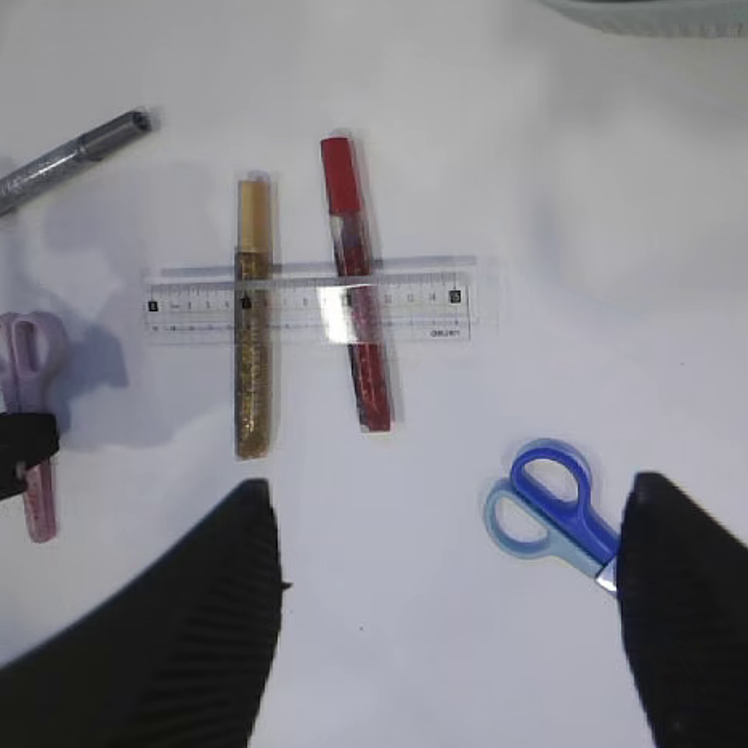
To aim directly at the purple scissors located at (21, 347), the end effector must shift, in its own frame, down.
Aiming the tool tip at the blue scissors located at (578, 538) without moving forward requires 0.059m to the right and 0.142m down.
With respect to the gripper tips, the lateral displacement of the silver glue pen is 0.168m to the left.
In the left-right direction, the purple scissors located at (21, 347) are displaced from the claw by 0.219m to the left.
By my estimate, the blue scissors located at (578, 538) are 0.330m from the camera.
